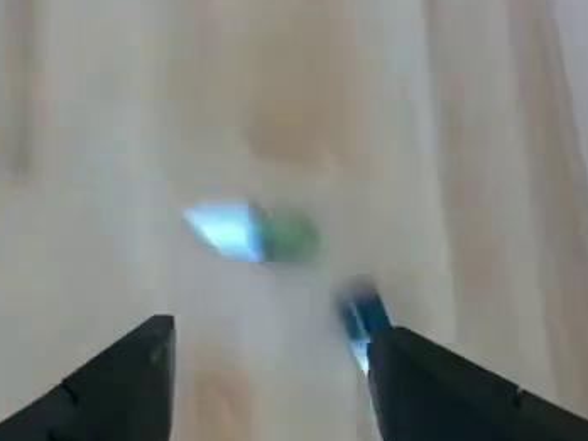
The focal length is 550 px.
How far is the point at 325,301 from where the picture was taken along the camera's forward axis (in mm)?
257

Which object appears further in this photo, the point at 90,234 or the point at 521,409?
the point at 90,234

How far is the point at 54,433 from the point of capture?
57 mm

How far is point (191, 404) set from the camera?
0.747ft

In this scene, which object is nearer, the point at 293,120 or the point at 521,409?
the point at 521,409

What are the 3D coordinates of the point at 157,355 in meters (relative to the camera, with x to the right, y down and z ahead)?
(-0.021, 0.021, 0.083)

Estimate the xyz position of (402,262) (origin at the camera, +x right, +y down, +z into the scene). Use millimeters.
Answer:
(50, 20, 265)

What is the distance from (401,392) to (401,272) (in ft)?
0.575

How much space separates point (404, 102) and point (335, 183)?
57 mm

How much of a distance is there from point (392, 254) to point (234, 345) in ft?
0.286

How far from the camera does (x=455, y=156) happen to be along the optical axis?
28.0cm

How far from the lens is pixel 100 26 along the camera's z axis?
26.3cm

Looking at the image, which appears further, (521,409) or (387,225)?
(387,225)

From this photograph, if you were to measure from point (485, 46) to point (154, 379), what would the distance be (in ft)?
0.880

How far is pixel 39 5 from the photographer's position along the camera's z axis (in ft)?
0.845

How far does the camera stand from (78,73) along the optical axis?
0.832 feet

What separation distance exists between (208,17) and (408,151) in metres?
0.121

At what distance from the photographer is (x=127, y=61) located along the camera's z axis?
26.2cm

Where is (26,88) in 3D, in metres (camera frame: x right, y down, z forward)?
(-0.125, -0.062, 0.245)

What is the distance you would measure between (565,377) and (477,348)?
0.044 m

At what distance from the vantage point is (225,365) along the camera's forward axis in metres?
0.236
